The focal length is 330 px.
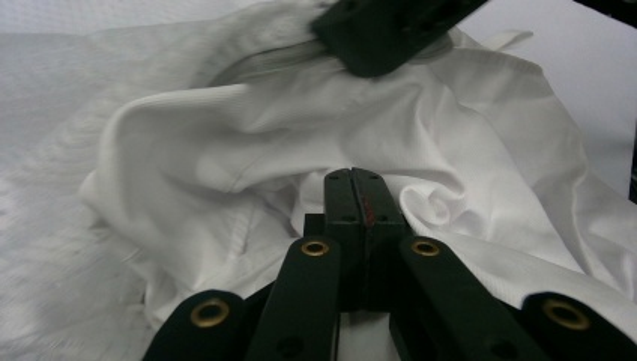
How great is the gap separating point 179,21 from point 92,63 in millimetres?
62

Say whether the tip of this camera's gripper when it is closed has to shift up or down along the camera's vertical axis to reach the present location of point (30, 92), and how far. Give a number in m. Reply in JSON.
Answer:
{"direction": "up", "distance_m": 0.051}

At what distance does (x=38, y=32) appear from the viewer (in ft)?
0.65

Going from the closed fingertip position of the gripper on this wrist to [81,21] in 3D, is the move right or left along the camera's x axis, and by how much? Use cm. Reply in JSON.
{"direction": "left", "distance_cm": 16.1}

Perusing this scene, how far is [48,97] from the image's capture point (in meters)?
0.18

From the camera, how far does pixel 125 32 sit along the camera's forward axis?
209 millimetres

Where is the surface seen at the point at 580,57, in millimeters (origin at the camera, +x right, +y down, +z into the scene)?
(226, -106, 279)

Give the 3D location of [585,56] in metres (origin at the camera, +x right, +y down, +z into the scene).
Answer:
(0.231, -0.108, 0.280)

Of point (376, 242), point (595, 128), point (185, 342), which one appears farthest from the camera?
point (595, 128)

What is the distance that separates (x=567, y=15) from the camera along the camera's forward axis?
305 mm

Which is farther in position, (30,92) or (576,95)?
(576,95)

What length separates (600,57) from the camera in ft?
0.93

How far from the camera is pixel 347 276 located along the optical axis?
0.259 feet

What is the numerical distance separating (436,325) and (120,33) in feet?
0.80

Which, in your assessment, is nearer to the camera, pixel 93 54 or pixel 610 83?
pixel 93 54

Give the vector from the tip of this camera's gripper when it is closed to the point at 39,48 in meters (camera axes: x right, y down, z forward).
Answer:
(-0.176, -0.081, 0.082)

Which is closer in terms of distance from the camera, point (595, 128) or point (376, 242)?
point (376, 242)

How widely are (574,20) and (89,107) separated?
40.3 cm

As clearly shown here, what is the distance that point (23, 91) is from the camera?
0.591ft

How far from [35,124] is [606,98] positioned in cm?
39.5

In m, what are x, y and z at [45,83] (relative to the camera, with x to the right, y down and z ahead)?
(-0.155, -0.055, 0.184)

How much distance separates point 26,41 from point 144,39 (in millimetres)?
65

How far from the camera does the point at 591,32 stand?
298 mm

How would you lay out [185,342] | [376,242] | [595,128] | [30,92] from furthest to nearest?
[595,128], [30,92], [376,242], [185,342]

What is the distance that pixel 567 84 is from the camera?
0.26 metres

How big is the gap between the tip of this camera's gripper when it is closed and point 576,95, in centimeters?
25.2

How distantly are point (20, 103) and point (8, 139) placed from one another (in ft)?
0.07
